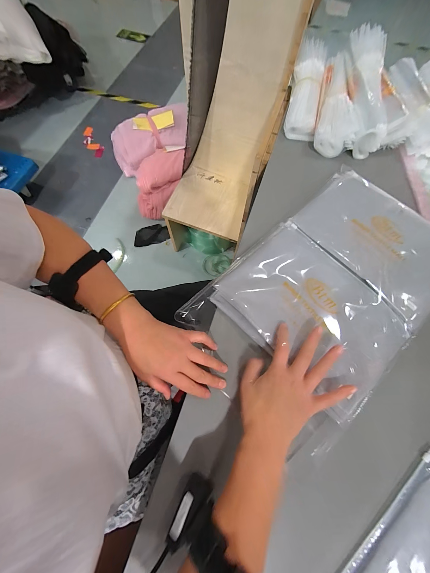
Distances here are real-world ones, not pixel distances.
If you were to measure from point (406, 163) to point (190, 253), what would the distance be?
925 millimetres

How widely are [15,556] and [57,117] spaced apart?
2.14m

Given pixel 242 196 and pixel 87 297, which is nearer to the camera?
pixel 87 297

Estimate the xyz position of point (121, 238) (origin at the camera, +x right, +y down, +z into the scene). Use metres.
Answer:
(-0.531, -0.270, 1.222)

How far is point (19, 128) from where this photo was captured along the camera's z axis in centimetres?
146.2

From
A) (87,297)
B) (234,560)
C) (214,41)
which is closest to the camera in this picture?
(234,560)

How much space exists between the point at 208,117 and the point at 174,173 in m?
0.39

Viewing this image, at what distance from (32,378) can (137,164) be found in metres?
1.35

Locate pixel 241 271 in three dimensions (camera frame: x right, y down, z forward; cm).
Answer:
(4.7, -2.6, 38.9)

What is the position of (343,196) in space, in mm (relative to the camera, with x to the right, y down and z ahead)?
(270, -190, 454)

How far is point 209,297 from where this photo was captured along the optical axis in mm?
402

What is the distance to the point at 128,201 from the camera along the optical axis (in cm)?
128.2

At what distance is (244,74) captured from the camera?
2.173ft

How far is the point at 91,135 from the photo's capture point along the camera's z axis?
1.45 metres

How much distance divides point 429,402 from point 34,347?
0.63m

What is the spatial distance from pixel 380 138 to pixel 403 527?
68.9cm

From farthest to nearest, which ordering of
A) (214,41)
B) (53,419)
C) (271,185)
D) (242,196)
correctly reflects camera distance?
(242,196) > (214,41) > (271,185) > (53,419)

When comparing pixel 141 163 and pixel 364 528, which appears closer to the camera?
pixel 364 528

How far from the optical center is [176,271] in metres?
1.24

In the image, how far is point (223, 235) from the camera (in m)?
0.89

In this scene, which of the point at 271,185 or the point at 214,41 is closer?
the point at 271,185

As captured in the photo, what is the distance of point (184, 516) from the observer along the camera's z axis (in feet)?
0.85

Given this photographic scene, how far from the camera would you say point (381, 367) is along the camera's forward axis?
0.34 metres
